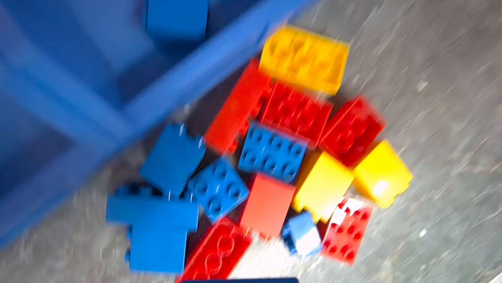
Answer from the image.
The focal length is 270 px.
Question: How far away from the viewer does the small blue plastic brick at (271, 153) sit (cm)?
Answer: 20.8 centimeters.

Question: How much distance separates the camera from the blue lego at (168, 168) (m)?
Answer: 0.189 meters.

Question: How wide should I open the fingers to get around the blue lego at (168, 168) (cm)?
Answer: 3.2 centimeters.

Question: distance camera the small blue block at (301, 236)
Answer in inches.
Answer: 8.0 inches.

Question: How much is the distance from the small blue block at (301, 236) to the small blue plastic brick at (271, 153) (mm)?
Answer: 63 millimeters.

